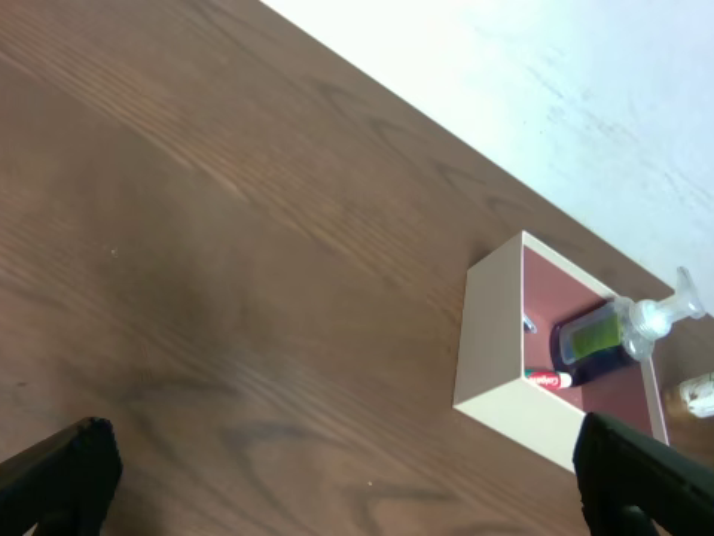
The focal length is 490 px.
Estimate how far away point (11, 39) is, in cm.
43.8
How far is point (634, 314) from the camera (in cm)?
51.0
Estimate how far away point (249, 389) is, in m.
0.38
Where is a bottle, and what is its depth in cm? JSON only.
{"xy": [601, 341], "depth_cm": 52.9}
